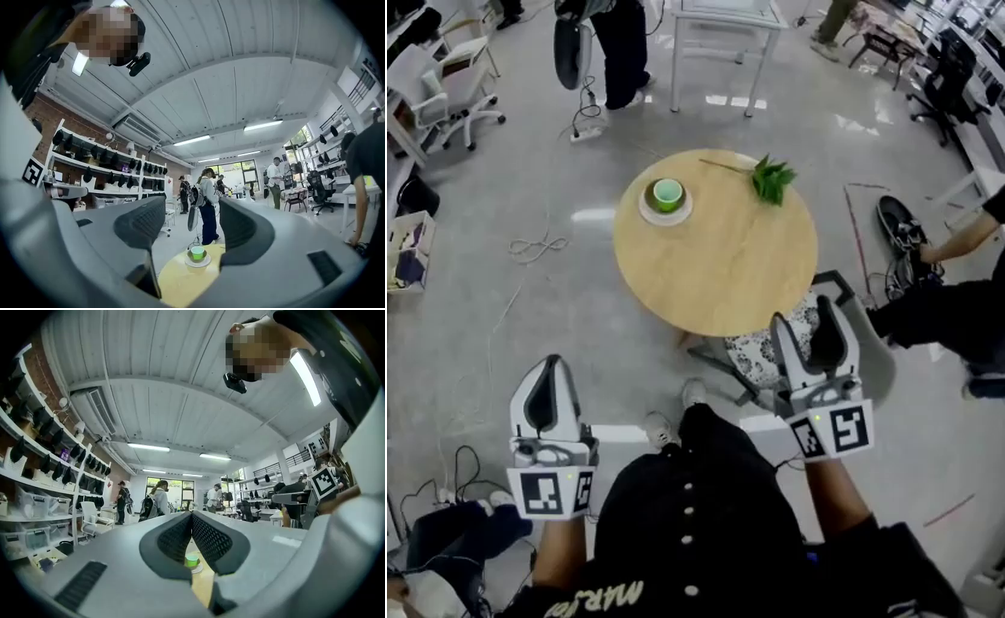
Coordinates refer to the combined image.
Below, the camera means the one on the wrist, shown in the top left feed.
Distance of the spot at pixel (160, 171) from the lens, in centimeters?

281.3 cm

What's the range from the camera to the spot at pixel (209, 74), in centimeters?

128.0 cm

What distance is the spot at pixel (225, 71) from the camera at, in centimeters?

121.2 cm

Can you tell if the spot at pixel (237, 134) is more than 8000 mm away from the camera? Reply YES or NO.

NO

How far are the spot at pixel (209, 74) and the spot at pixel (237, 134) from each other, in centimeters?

244.3 cm

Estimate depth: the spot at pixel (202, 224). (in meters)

2.248 m

